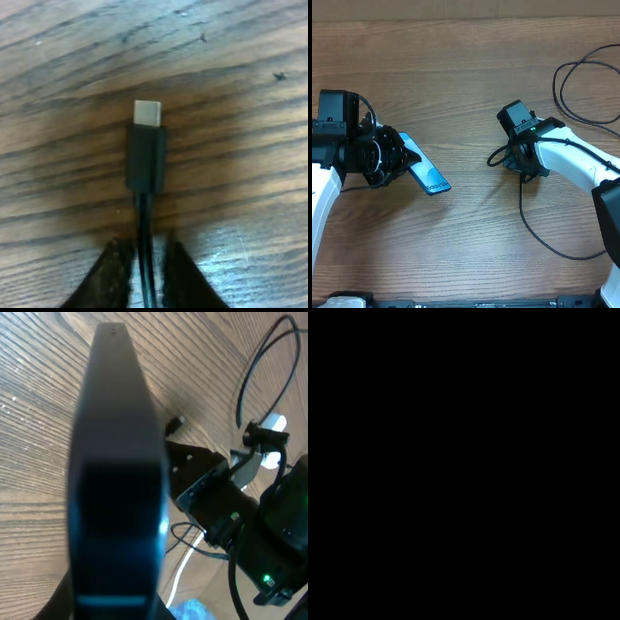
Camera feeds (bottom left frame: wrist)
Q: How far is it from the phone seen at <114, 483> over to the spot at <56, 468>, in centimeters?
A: 24.9 centimeters
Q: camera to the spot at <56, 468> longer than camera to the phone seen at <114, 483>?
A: Yep
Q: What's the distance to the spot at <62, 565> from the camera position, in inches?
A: 14.1 inches
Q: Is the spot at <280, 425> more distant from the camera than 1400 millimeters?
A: Nope
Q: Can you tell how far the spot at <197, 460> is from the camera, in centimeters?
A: 30.1 centimeters
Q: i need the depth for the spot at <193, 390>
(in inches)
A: 15.0 inches
